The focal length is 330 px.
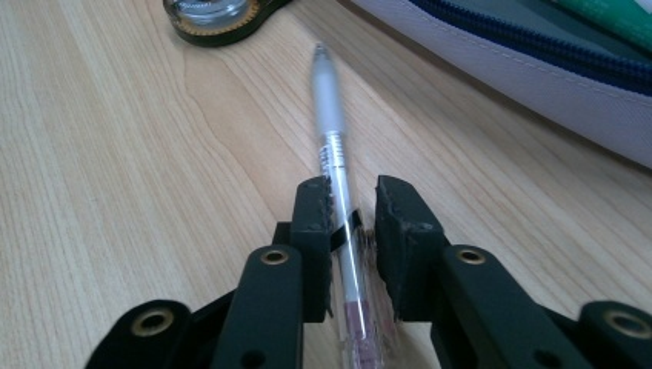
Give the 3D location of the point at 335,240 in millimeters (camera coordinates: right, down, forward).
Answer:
(3, 15, 93)

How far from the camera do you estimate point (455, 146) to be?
125 mm

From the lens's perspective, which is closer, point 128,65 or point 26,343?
point 26,343

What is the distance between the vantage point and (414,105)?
13.6cm

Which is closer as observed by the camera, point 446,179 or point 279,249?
point 279,249

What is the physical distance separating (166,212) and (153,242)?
0.01m

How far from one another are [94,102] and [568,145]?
0.20 meters

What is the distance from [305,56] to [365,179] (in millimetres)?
73

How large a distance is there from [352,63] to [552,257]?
0.353ft

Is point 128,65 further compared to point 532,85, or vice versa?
point 128,65

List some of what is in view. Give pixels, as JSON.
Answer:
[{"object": "clear-barrelled pen", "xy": [334, 129]}]

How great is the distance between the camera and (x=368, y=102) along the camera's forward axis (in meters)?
0.14

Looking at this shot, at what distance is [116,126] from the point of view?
144mm

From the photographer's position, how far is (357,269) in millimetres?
89

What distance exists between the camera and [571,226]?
4.23 inches

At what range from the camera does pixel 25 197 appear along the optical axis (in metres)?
0.13

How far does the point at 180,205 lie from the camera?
123 mm

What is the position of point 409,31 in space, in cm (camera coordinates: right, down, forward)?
(3.3, -6.0, 12.9)
